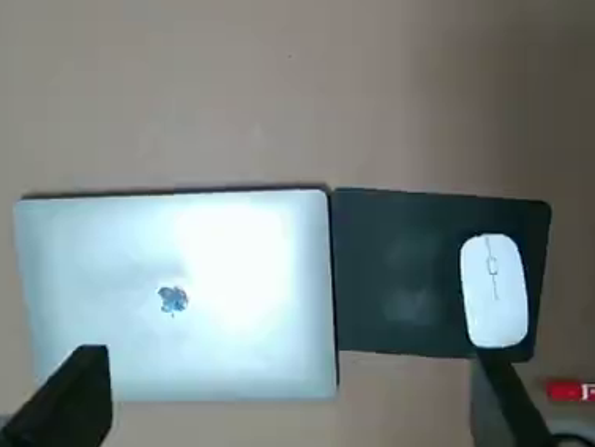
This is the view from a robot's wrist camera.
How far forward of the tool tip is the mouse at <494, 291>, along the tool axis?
Estimated 0.399 metres.
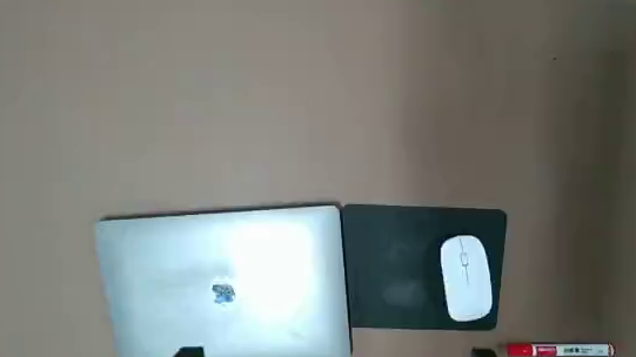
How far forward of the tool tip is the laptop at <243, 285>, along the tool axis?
Estimated 0.408 metres.
